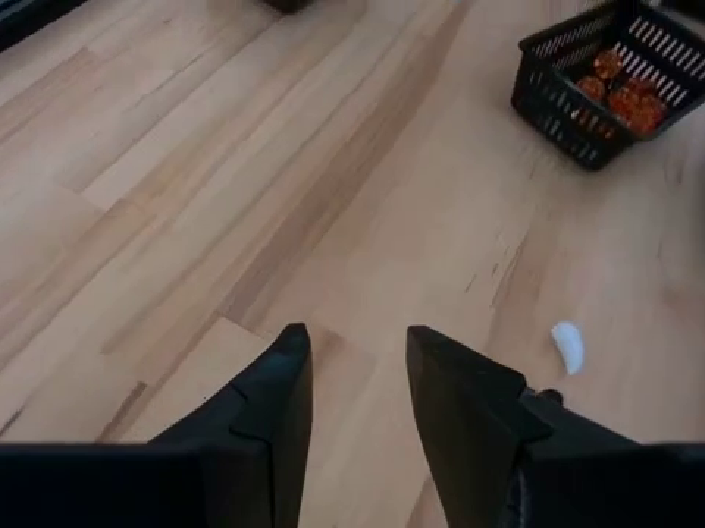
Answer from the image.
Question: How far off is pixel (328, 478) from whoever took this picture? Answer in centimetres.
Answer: 22.7 centimetres

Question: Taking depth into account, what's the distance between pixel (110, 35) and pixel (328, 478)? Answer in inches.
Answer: 14.1 inches

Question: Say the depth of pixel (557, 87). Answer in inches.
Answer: 13.6 inches

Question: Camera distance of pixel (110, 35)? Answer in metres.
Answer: 0.360 metres

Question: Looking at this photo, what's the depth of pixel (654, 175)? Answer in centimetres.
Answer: 38.2 centimetres

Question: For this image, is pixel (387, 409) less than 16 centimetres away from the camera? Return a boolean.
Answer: false

